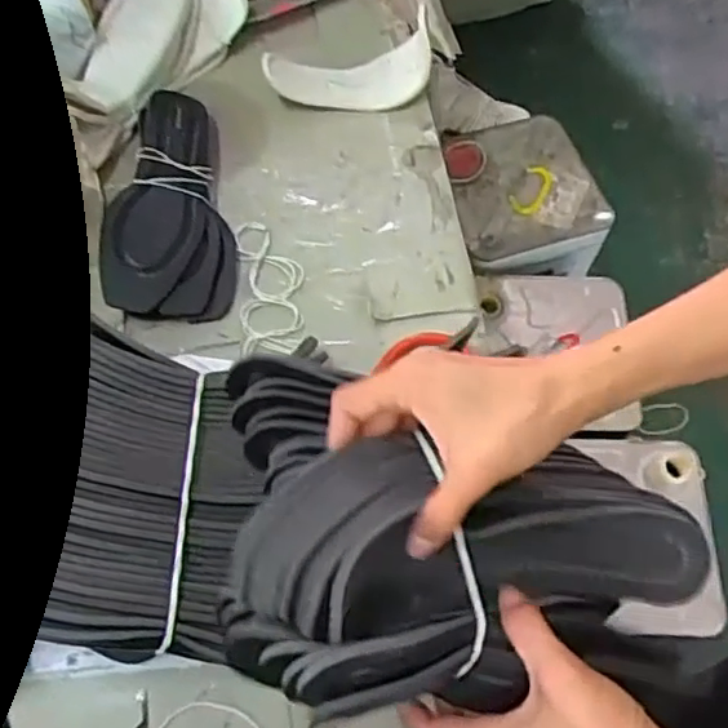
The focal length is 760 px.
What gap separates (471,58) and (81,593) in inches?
58.75

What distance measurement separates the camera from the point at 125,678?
0.537 meters

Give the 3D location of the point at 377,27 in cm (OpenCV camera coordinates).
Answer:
(1.5, -38.1, 86.6)

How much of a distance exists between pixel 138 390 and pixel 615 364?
345 millimetres

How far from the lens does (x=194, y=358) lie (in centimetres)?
65.0

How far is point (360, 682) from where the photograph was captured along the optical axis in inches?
13.33

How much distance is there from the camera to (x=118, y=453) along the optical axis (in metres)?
0.523

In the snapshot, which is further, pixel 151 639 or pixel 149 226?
pixel 149 226

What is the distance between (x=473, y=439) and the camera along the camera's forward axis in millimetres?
354

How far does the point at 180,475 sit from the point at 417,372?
8.89 inches

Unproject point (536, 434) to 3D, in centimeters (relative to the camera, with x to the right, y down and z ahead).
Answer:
(8.0, 3.3, 35.6)

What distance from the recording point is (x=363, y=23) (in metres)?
0.863

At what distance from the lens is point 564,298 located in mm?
1092

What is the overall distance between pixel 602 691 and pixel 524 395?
0.146 metres

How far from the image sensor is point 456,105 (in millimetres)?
1549

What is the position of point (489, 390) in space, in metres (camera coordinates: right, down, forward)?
(0.059, 0.012, 0.358)

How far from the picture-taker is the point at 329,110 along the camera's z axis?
0.788 meters

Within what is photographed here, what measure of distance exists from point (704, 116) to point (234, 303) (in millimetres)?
1452

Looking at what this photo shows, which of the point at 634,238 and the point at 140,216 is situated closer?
the point at 140,216

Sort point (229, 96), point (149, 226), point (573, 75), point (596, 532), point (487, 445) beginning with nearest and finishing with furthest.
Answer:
point (487, 445)
point (596, 532)
point (149, 226)
point (229, 96)
point (573, 75)

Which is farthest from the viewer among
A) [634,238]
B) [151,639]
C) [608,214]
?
[634,238]

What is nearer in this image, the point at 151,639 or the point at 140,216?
the point at 151,639

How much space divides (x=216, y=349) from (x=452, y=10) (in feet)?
4.168
